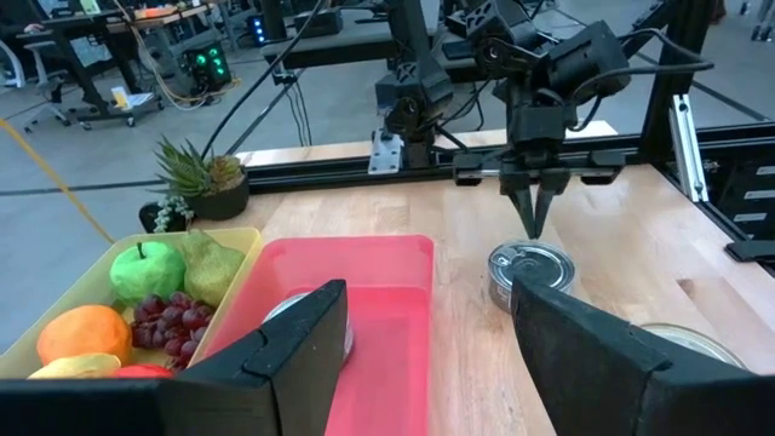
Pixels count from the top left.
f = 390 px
If I rotate the picture 90 degrees clockwise, is the gripper below or above the can at (530, 260)? Answer: above
If the picture were mirrored horizontally, on which side of the green apple at (149, 267) would the can at (530, 260) show up, left or right? Answer: left
If a marble started at the green apple at (149, 267) and rolled straight toward the right edge of the photo, would it cross the photo's centre line? Answer: yes
